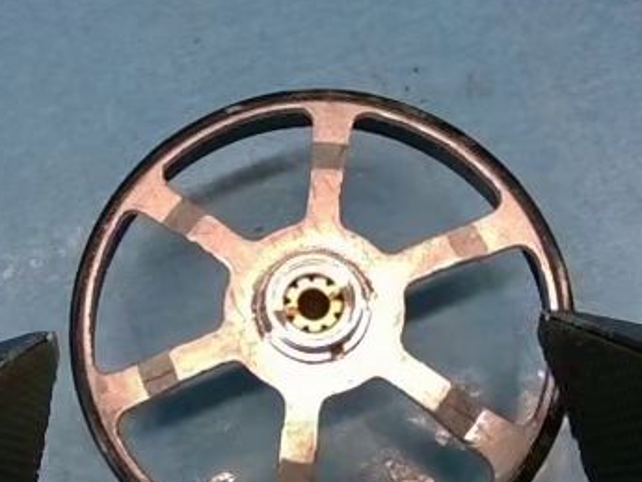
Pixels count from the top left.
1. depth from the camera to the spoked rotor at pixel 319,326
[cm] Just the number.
12
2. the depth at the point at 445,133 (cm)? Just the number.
13
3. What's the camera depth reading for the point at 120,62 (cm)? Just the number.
17
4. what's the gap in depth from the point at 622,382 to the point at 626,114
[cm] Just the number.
8
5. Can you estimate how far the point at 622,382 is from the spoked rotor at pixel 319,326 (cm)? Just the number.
5
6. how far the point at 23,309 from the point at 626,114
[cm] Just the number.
13
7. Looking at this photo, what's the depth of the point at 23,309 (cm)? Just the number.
15
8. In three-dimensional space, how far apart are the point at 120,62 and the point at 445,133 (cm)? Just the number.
9
